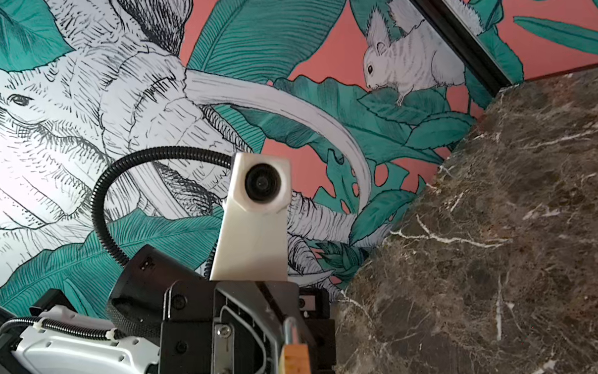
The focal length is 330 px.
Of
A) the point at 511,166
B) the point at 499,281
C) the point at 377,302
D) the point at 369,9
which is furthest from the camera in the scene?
the point at 369,9

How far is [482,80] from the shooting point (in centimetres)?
75.0

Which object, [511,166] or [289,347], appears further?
[511,166]

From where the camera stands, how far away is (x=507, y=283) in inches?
15.66

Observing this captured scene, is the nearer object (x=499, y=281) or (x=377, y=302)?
(x=499, y=281)

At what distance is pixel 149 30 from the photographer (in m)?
0.66

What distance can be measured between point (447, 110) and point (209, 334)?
730 mm

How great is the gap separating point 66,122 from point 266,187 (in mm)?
629

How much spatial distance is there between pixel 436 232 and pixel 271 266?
45.7 cm

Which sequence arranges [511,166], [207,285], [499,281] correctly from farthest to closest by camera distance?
[511,166] > [499,281] > [207,285]

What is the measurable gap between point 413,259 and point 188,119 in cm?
49.8

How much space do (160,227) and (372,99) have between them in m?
0.51

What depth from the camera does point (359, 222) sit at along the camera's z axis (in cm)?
75.8

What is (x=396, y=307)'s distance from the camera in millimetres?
532

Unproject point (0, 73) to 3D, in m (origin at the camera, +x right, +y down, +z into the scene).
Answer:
(-0.541, -0.188, 0.625)

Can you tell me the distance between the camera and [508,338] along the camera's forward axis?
1.143 ft

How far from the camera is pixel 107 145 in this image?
26.16 inches

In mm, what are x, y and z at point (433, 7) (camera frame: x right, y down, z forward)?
(264, -324, 716)

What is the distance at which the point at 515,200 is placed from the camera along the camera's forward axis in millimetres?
478

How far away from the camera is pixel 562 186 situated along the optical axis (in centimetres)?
43.1

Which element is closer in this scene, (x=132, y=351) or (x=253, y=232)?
(x=253, y=232)

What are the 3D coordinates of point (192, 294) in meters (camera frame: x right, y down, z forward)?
(-0.060, 0.057, 0.178)

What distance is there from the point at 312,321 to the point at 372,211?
0.58m
